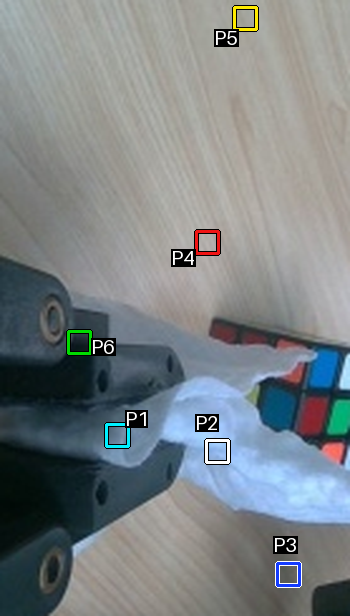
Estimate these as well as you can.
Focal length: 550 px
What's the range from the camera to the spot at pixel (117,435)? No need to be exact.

0.08 metres

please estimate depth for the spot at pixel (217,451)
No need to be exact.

0.10 metres

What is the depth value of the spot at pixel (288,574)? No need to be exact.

0.32 metres

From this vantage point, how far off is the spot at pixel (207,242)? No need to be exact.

0.24 metres

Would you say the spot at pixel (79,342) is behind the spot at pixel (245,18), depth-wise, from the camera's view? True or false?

false

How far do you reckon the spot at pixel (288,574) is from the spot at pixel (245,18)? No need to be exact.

0.29 metres

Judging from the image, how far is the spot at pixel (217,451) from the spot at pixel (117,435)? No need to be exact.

0.03 metres

